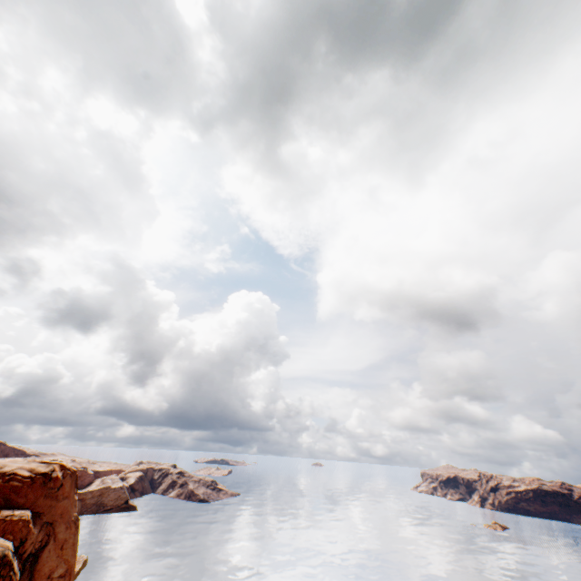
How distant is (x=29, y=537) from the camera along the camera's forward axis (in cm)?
3200

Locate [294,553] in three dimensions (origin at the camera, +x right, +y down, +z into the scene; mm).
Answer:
(988, 63554, 70250)

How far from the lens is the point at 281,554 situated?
2721 inches

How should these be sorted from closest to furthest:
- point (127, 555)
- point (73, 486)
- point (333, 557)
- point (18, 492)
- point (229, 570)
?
point (18, 492) < point (73, 486) < point (229, 570) < point (127, 555) < point (333, 557)

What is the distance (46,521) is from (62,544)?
468 centimetres

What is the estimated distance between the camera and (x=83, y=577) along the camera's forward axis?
52.3m

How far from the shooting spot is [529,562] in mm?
74688

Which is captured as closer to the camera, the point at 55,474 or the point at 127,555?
the point at 55,474

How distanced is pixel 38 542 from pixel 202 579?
35234mm

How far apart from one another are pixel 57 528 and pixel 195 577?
31.9 m

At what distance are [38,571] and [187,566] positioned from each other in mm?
36420

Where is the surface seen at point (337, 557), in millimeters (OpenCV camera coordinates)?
(11145, 63732, 69250)

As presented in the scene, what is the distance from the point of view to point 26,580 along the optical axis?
32312mm

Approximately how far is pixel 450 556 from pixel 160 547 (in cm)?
7307

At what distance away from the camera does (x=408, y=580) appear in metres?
59.9

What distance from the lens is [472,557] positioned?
7512 cm

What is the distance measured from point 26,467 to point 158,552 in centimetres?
4598

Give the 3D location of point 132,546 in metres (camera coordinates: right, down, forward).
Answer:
(-36.84, 59.65, 67.56)

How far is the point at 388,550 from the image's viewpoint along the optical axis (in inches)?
3004

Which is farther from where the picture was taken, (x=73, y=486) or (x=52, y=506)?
(x=73, y=486)

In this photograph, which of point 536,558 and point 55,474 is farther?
point 536,558

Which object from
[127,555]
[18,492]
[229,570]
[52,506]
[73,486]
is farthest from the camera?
[127,555]

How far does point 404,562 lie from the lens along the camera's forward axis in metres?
69.2
